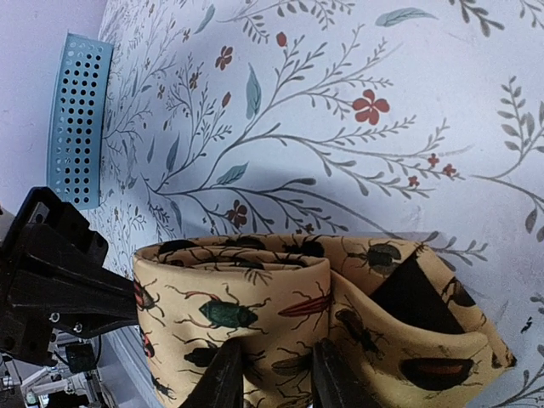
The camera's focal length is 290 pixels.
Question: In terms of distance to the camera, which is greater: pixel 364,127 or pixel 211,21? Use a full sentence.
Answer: Of the two, pixel 364,127 and pixel 211,21, the farther is pixel 211,21.

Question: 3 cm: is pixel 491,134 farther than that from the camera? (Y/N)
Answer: Y

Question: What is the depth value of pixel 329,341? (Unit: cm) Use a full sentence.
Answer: Looking through the camera, pixel 329,341 is about 8.8 cm away.

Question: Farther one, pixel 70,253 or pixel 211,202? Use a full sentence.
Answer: Comparing pixel 211,202 and pixel 70,253, the more distant object is pixel 211,202.

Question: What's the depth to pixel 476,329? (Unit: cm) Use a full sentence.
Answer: From the lens, pixel 476,329 is about 6.8 cm away.

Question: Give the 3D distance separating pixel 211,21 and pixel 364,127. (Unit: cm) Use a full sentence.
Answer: The 3D distance between pixel 211,21 and pixel 364,127 comes to 14.4 cm.

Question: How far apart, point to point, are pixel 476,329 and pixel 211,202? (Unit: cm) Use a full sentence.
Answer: In the real scene, pixel 476,329 and pixel 211,202 are separated by 15.0 cm, point to point.

